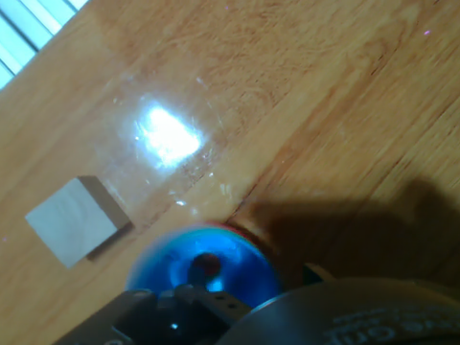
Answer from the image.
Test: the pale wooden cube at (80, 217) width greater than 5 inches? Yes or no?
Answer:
no
